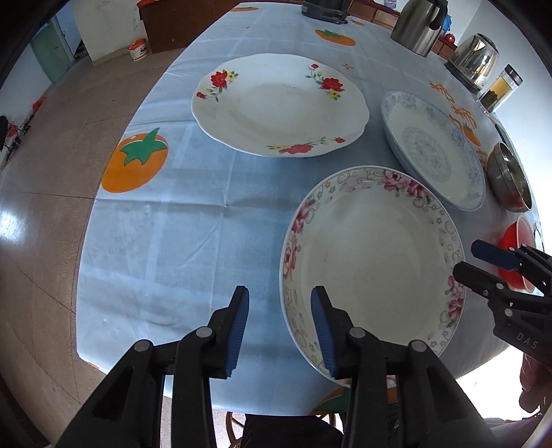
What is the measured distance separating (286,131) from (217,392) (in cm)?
24.3

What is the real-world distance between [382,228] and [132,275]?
222 millimetres

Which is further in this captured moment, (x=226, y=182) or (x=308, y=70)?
(x=308, y=70)

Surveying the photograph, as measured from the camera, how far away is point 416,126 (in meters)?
0.21

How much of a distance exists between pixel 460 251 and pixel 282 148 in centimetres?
18.8

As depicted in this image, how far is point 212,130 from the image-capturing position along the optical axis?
0.16 m

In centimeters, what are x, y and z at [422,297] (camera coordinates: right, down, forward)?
(13.1, 5.5, 15.6)

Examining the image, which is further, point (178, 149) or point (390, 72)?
point (390, 72)

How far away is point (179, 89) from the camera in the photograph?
0.685 feet

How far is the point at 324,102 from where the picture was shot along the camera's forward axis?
20.4 centimetres

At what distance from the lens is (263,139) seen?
182 mm

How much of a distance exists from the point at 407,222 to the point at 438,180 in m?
0.09

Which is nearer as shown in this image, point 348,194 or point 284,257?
point 284,257

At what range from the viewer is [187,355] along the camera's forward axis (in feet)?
0.20

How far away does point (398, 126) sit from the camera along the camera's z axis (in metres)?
0.21

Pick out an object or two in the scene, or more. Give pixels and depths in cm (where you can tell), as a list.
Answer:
- pink-flowered plate [373, 261]: 16.5 cm
- jar [500, 88]
- steel bowl [509, 179]
- red-flowered plate [279, 103]: 20.2 cm
- blue-patterned plate [434, 148]: 20.8 cm

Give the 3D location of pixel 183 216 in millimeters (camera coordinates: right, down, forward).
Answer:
(-80, -18, 166)

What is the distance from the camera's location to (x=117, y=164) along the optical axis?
175 millimetres
